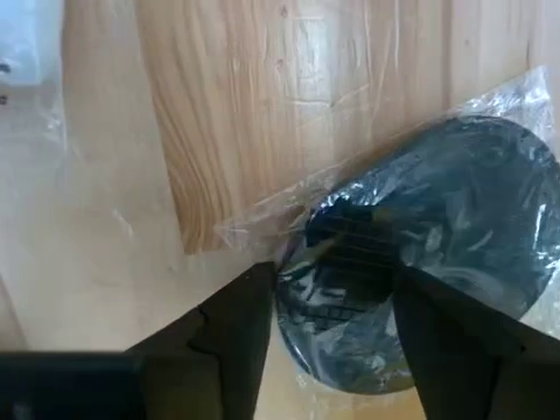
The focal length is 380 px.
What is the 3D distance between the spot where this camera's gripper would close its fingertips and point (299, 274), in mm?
17

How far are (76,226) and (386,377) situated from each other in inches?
3.62

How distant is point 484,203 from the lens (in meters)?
0.096

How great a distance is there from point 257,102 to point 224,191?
0.072 ft

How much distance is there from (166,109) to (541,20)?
0.308ft

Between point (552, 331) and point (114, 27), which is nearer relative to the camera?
point (114, 27)

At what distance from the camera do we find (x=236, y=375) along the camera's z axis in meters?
0.068

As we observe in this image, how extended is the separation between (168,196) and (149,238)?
1.1cm

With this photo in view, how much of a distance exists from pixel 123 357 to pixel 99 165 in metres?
0.058

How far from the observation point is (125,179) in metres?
0.085

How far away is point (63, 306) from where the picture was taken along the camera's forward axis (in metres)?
0.091

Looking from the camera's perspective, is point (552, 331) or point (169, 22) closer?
point (169, 22)

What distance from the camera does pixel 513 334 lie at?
6.2 cm

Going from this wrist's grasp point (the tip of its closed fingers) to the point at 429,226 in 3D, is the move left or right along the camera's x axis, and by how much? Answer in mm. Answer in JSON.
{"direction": "right", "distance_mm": 23}

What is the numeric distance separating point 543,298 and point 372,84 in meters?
0.090

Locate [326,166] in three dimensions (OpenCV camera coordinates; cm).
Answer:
(1.1, -1.0, 9.0)

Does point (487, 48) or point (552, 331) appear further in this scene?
point (552, 331)

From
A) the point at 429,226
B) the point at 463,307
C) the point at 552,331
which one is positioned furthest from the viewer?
the point at 552,331

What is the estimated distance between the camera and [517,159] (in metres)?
0.095

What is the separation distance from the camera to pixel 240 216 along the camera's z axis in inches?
3.58

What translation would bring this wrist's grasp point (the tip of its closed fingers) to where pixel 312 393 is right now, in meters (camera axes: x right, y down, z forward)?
(-0.006, 0.036, 0.004)

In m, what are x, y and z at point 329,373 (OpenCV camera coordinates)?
(0.014, 0.046, 0.105)

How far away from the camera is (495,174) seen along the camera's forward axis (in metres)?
0.094

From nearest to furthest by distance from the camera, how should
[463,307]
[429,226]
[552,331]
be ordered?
[463,307] < [429,226] < [552,331]

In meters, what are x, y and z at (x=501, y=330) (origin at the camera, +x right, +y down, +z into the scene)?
(0.039, 0.021, 0.064)

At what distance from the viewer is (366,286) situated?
98mm

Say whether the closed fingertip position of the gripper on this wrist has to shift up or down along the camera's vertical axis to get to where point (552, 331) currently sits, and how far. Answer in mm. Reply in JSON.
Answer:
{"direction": "down", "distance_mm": 23}
